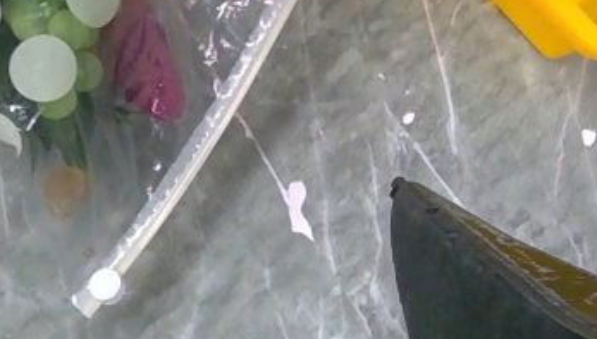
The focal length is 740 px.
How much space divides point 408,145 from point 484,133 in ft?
0.150

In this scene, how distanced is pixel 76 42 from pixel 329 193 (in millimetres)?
169

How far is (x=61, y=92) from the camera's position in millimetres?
313

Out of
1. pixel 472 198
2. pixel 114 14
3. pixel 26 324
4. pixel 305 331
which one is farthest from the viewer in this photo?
pixel 472 198

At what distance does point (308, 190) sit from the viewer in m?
0.420

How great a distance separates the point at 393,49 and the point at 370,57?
15 mm

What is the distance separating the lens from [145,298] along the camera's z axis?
0.395m

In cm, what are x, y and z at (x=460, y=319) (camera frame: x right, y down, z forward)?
(2.3, 2.2, 11.6)

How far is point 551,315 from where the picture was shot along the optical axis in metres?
0.088

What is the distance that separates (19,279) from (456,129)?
10.13 inches

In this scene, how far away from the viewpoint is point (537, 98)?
453 millimetres

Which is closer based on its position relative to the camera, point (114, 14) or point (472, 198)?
point (114, 14)

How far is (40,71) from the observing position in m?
0.311

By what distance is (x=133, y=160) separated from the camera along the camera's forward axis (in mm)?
386

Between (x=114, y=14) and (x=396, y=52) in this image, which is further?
(x=396, y=52)

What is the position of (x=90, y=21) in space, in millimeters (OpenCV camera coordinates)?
(-93, -66, 319)

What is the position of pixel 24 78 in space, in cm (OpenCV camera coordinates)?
(-11.9, -3.9, 31.0)

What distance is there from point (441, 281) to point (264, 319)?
0.956 ft

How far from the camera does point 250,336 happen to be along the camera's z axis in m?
0.403

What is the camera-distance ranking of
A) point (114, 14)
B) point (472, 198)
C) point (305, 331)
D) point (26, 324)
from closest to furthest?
point (114, 14) → point (26, 324) → point (305, 331) → point (472, 198)

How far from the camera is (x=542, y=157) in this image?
0.447 m

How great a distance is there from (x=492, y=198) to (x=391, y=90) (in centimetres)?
8.3
